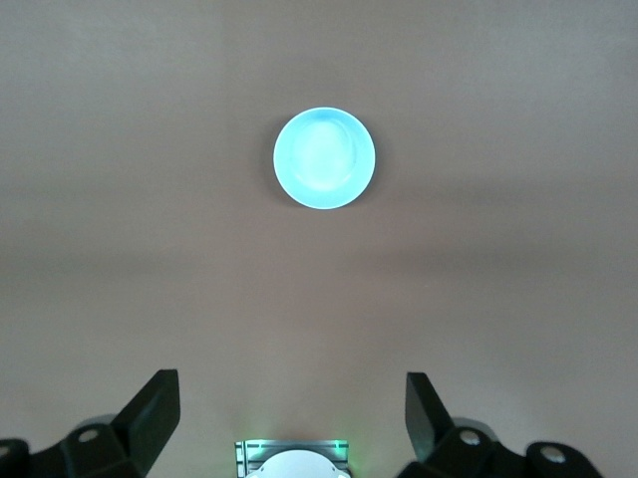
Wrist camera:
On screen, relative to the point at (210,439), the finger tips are higher.
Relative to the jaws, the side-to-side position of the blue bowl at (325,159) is 1.9 centimetres to the right.
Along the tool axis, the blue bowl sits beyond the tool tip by 35.1 centimetres.
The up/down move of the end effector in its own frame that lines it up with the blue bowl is 12.4 centimetres up.
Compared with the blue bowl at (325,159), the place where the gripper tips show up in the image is lower.
